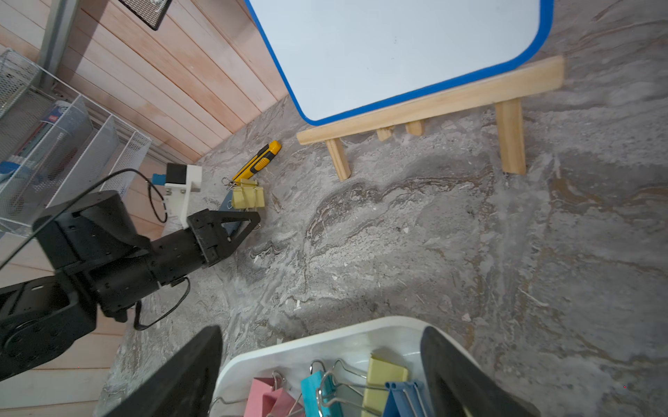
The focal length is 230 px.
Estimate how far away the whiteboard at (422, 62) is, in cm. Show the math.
Physical size ≈ 21.5 cm
Edge pixels: (275, 62), (523, 62)
Size in pixels = 523 − 275 = 248 px
Distance = focal length × physical size / size in pixels = 230 × 21.5 / 248 = 19.9 cm
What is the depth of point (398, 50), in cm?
18.5
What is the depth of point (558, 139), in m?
0.197
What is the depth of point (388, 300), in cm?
23.0
